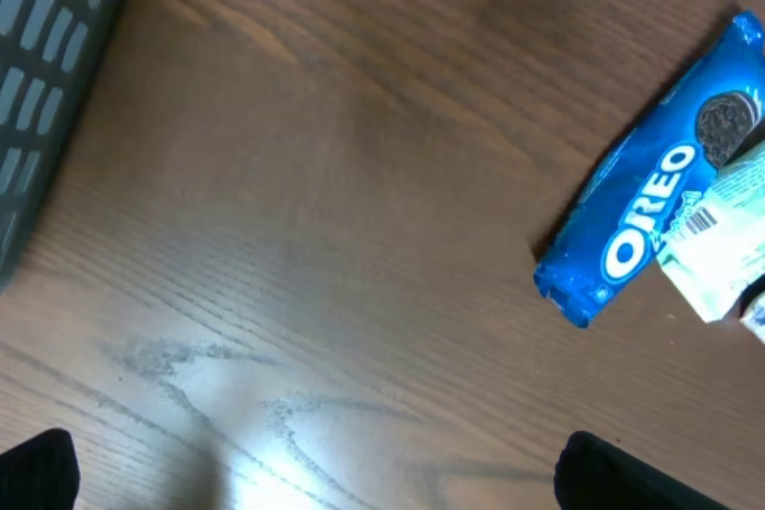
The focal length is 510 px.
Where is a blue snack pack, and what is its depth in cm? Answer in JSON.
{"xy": [653, 176], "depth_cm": 29.4}
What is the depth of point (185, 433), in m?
0.35
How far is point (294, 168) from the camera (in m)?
0.33
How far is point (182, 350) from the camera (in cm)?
34.4
